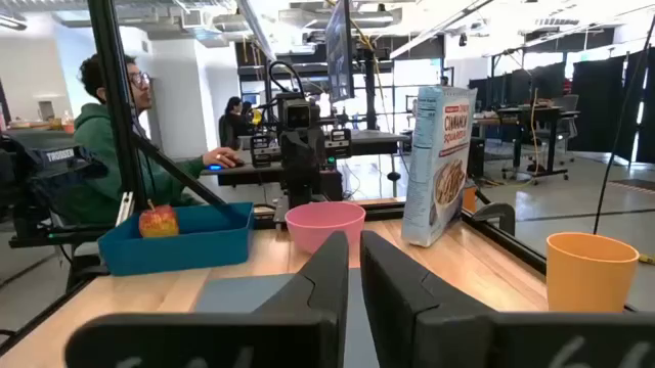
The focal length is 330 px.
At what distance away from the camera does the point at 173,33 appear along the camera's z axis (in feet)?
15.983

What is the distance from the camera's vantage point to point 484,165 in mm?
4977

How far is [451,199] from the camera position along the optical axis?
0.671 m

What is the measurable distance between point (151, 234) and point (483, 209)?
2.152 feet

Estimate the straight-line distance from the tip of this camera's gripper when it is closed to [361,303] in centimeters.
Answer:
36.8

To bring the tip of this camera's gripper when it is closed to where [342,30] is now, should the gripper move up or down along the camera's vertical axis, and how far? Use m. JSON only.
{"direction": "up", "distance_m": 0.554}

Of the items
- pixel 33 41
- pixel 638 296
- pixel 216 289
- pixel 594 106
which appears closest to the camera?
pixel 216 289

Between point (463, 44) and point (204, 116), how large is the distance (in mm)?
4073

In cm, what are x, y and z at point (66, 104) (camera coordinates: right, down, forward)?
(-317.7, -100.2, 402.8)

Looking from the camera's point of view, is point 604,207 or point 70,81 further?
point 70,81

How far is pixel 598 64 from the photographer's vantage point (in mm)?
4578

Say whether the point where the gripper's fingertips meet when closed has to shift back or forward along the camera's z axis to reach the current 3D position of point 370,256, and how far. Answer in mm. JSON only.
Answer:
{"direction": "back", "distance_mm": 23}

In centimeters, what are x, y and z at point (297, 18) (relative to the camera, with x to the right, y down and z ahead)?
(-39.2, -234.7, 462.8)

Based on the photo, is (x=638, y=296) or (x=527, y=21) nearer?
(x=638, y=296)

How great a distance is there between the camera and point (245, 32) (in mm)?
4925

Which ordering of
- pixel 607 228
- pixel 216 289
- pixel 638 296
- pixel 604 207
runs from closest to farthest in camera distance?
1. pixel 216 289
2. pixel 638 296
3. pixel 607 228
4. pixel 604 207

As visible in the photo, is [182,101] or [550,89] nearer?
[550,89]

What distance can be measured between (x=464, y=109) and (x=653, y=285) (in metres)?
2.141

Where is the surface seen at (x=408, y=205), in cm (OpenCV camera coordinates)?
(15.1, 3.5, 60.0)

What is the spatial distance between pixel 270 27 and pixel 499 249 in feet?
15.886

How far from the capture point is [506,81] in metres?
4.522

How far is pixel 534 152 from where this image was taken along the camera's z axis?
4471 millimetres

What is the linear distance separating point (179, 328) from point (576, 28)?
6.491 metres

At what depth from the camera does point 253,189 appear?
3.963 ft

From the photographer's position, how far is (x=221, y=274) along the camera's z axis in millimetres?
549

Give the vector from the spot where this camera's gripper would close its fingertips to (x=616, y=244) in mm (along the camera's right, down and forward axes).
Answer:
(307, 45, 249)

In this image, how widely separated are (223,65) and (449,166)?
5.165 meters
